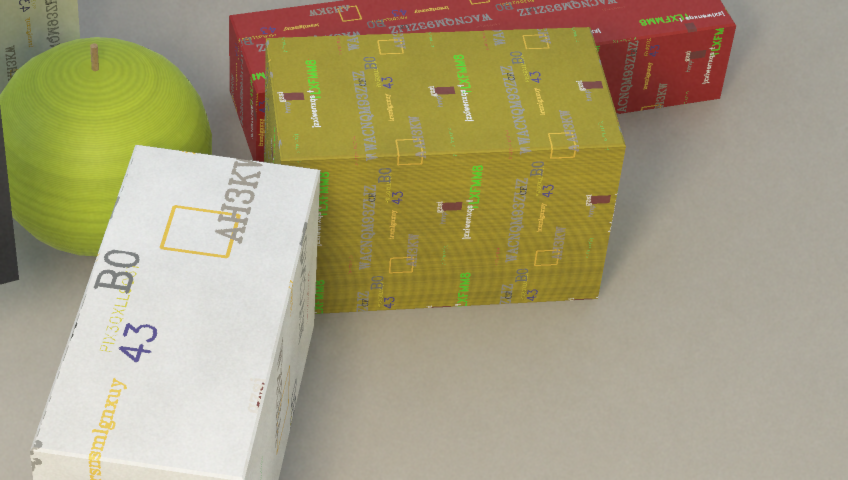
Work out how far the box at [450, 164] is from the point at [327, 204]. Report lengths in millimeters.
roughly 43 mm
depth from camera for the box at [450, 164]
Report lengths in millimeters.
roughly 673 mm
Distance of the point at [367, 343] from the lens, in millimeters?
roughly 709 mm
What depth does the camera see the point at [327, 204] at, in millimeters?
roughly 679 mm
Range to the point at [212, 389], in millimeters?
roughly 590 mm
